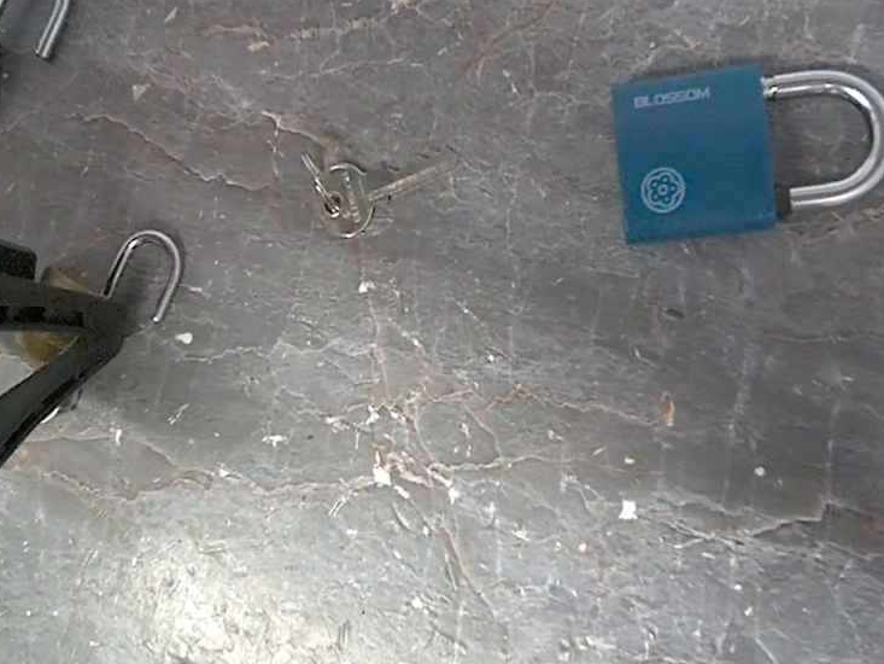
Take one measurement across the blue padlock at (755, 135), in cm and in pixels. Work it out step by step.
Real size ≈ 3.6 cm
Endpoints: (748, 66), (765, 228)
Size in the image = sqrt((765 - 748)^2 + (228 - 66)^2) = 163 px
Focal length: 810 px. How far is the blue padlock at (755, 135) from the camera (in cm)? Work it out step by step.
Distance = focal length * real size / size in the image = 810 * 3.6 / 163 = 17.9 cm
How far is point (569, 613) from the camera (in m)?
0.201
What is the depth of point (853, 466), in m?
0.188
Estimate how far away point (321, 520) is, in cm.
22.3
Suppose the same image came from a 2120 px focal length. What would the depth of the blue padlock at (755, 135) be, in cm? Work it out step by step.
Distance = focal length * real size / size in the image = 2120 * 3.6 / 163 = 46.8 cm
